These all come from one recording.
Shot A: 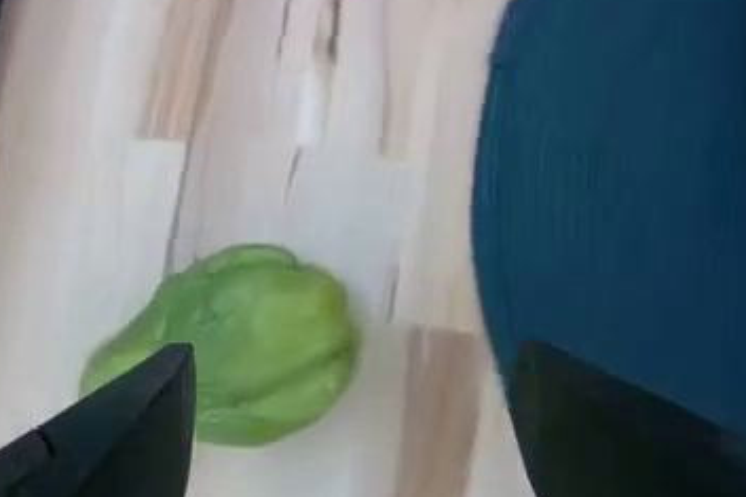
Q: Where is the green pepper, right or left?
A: Left
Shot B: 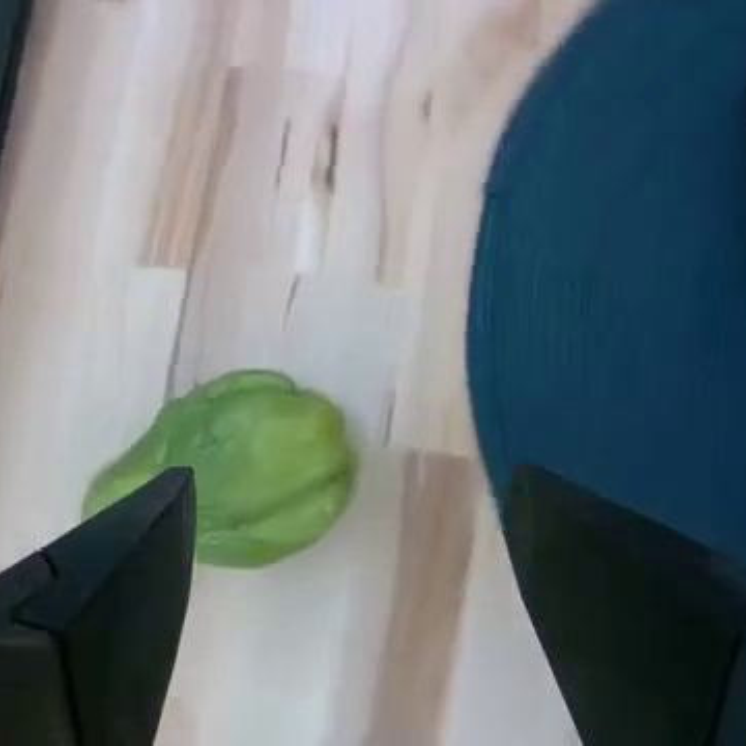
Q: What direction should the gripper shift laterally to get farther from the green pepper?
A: Right
